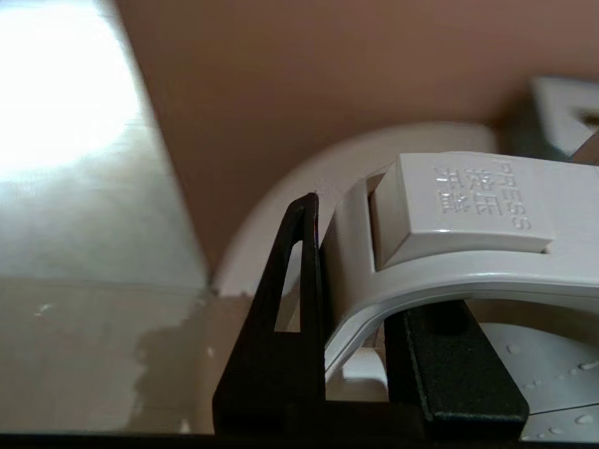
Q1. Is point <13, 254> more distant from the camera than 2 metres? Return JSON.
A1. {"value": false}

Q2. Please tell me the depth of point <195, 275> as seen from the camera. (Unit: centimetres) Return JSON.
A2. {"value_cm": 128.9}

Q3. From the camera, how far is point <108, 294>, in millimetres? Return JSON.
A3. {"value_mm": 1246}

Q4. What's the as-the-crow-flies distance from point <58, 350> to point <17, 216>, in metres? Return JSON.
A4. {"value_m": 0.493}

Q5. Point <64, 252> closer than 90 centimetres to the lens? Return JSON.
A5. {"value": false}

